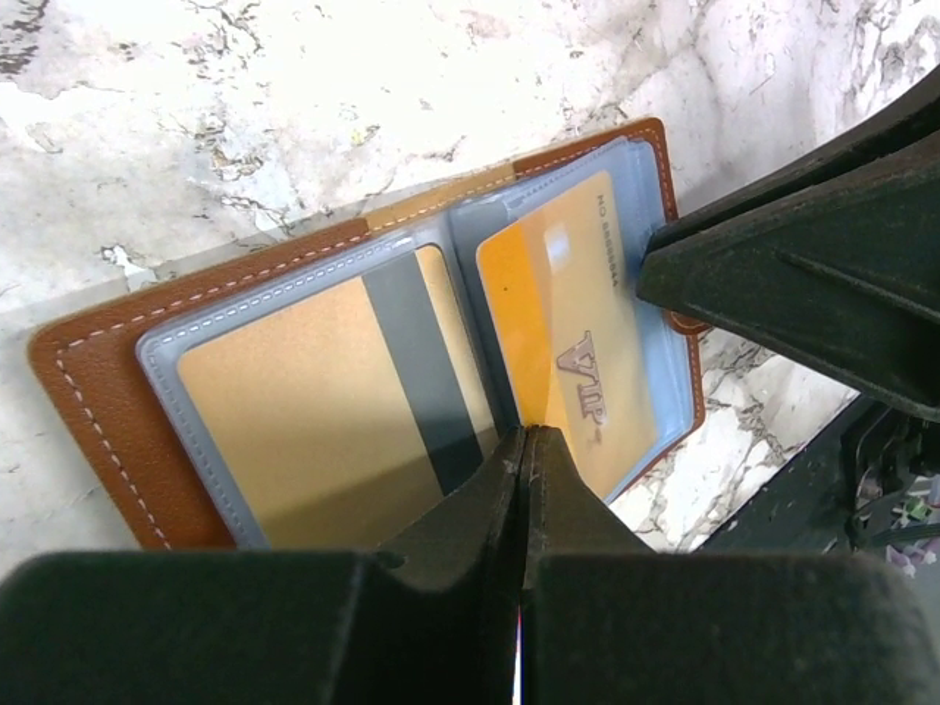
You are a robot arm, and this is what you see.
[request] Which side edge of the image does the gold credit card @ column 335, row 389 fail to be nearer to than the tan credit card @ column 551, row 260, right or left?
A. left
B. right
[reply] B
[request] Pushing the tan credit card @ column 551, row 260 over toward the gold credit card @ column 335, row 389: left or right, camera view?
A. left
B. right
[reply] A
